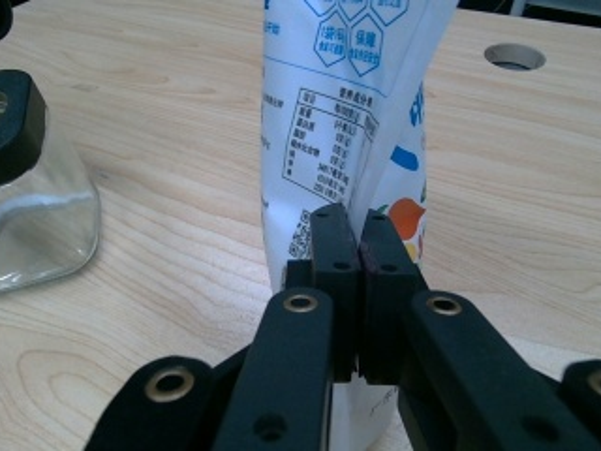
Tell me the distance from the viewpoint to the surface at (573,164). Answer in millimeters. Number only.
248
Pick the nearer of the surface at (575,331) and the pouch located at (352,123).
pouch located at (352,123)
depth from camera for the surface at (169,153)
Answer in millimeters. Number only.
283
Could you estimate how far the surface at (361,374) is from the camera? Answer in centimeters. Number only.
8.5
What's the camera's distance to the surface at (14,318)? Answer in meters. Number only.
0.203
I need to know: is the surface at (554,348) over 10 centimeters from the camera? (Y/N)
Y
